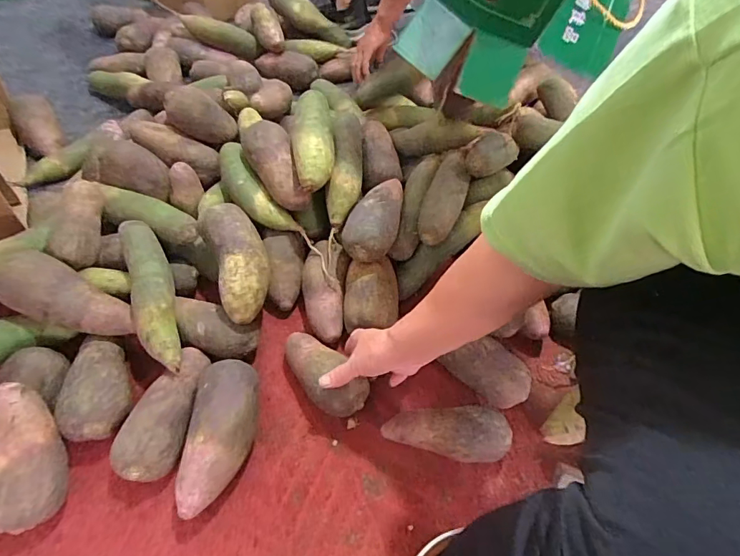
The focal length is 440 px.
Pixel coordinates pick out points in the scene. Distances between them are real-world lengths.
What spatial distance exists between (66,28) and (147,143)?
0.872 m

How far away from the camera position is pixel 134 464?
47.5cm

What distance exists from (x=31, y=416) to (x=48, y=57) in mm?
1052

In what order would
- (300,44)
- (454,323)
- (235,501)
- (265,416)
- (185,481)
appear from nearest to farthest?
1. (454,323)
2. (185,481)
3. (235,501)
4. (265,416)
5. (300,44)

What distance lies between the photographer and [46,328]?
0.567 m

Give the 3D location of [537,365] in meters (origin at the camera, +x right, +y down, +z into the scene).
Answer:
(0.244, 0.127, 0.636)

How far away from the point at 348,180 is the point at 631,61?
19.57 inches

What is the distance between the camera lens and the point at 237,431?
501 millimetres

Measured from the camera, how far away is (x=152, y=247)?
1.980ft

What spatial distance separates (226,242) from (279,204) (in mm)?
103

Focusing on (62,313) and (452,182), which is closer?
(62,313)

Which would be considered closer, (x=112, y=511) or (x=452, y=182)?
(x=112, y=511)

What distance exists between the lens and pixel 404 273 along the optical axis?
0.679 metres

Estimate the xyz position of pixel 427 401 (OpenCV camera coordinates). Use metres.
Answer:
(0.080, 0.170, 0.601)

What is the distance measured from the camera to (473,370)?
0.565 m

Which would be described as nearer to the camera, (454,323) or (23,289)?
(454,323)

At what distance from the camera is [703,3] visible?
6.05 inches

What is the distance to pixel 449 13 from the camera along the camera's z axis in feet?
1.628

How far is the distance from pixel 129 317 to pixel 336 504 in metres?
0.353

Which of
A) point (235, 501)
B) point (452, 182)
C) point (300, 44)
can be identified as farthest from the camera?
point (300, 44)

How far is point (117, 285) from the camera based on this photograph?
0.612 m

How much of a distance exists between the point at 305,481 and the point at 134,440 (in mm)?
200

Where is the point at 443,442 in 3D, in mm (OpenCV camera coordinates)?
(88, 197, 524)
